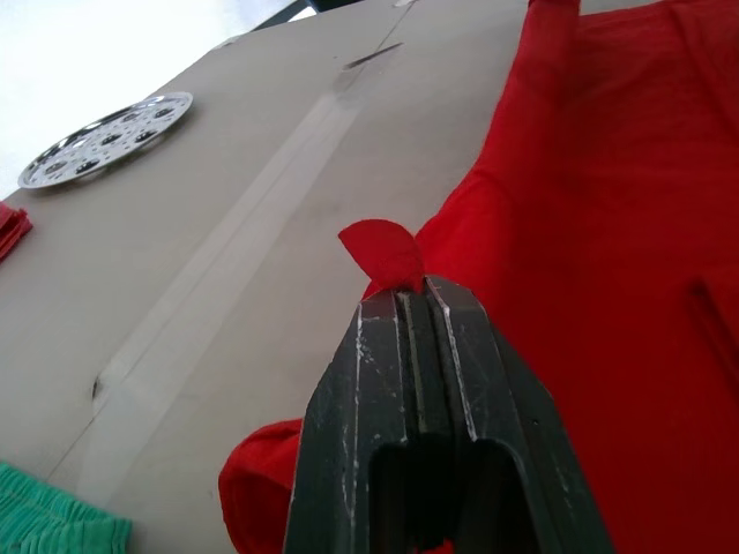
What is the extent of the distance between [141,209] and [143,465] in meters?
0.25

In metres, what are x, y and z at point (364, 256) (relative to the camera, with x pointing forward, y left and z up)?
(0.093, 0.001, 0.004)

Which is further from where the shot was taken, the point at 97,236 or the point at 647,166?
the point at 97,236

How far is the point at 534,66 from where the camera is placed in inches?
9.93

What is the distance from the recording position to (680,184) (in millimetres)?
193

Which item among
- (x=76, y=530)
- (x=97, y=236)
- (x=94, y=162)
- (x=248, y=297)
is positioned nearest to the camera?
(x=76, y=530)

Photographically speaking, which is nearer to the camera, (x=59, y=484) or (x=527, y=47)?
(x=59, y=484)

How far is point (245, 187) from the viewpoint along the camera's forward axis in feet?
1.09

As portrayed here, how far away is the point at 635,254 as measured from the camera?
172mm

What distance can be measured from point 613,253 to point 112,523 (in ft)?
0.66

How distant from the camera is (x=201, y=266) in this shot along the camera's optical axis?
27.1 centimetres

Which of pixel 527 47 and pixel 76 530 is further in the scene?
pixel 527 47

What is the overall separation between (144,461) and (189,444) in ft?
0.07

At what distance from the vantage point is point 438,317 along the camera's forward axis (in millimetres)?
74

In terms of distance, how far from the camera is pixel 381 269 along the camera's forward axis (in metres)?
0.09

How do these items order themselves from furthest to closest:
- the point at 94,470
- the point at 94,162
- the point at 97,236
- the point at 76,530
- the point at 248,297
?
the point at 94,162 > the point at 97,236 > the point at 248,297 > the point at 94,470 > the point at 76,530

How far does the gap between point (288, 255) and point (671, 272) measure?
17.6 centimetres

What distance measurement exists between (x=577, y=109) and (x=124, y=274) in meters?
0.30

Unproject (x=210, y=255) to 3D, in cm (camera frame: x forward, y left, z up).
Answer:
(27.5, 9.7, 1.1)

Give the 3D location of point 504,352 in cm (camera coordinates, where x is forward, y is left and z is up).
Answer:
(6.7, -2.0, -1.2)

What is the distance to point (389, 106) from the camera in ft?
1.17

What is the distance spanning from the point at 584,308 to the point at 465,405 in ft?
0.39

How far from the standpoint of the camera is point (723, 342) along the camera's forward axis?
138mm
